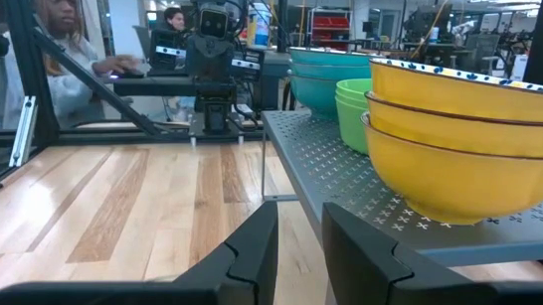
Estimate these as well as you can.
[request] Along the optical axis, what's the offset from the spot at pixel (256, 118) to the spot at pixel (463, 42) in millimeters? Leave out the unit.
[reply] 2904
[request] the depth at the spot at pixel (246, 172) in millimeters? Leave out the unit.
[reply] 592
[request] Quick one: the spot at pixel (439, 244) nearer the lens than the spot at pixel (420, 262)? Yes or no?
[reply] no
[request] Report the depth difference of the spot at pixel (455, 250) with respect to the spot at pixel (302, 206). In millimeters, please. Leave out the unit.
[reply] -62
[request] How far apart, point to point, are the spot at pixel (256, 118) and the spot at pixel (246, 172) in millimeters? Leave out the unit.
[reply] 265
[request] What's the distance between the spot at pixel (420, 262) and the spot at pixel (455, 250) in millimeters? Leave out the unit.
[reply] 125
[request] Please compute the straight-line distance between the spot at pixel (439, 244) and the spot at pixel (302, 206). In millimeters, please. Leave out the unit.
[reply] 90
